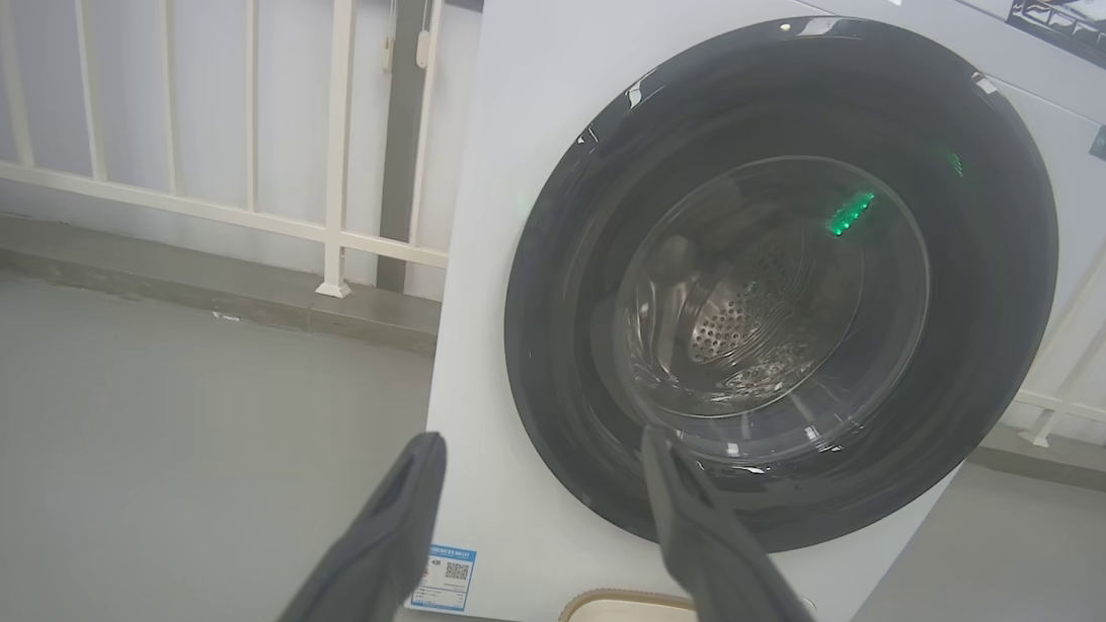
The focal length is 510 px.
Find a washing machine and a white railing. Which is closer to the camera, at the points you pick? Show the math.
Washing machine: pixel (794, 190), depth ≈ 42.6 cm
White railing: pixel (330, 234), depth ≈ 117.2 cm
Compare the depths: 42.6 < 117.2
Closer: washing machine
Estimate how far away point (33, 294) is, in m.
1.07
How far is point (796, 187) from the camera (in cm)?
42.4
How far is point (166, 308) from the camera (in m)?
1.15
